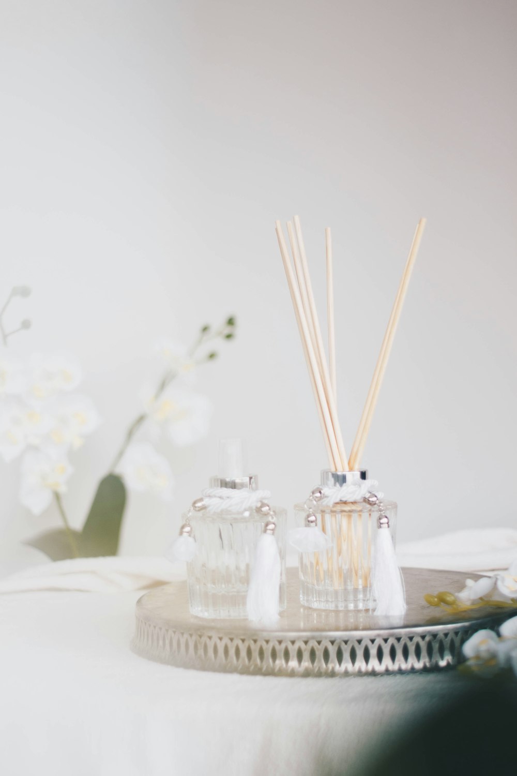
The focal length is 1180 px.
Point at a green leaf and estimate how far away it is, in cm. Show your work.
Location: (105, 518)
Edges: (95, 555), (116, 474)
Size in pixels = sqrt((116 - 95)^2 + (555 - 474)^2) = 84 px
True size ≈ 7.2 cm
Distance = focal length * true size / size in pixels = 1180 * 7.2 / 84 = 101.1 cm
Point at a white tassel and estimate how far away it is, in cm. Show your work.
Location: (265, 580)
Edges: (262, 624), (269, 521)
Size in pixels = sqrt((269 - 262)^2 + (624 - 521)^2) = 103 px
True size ≈ 5.9 cm
Distance = focal length * true size / size in pixels = 1180 * 5.9 / 103 = 67.6 cm
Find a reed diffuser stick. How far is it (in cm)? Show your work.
Location: (321, 351)
Edges: (296, 215), (345, 469)
Size in pixels = sqrt((345 - 296)^2 + (469 - 215)^2) = 259 px
True size ≈ 16.4 cm
Distance = focal length * true size / size in pixels = 1180 * 16.4 / 259 = 74.7 cm
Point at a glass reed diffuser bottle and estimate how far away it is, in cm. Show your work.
Location: (229, 540)
Edges: (223, 617), (239, 439)
Size in pixels = sqrt((239 - 223)^2 + (617 - 439)^2) = 179 px
True size ≈ 10.8 cm
Distance = focal length * true size / size in pixels = 1180 * 10.8 / 179 = 71.2 cm
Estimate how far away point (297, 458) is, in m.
1.14
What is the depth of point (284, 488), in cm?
113.2
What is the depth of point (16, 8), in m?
1.07
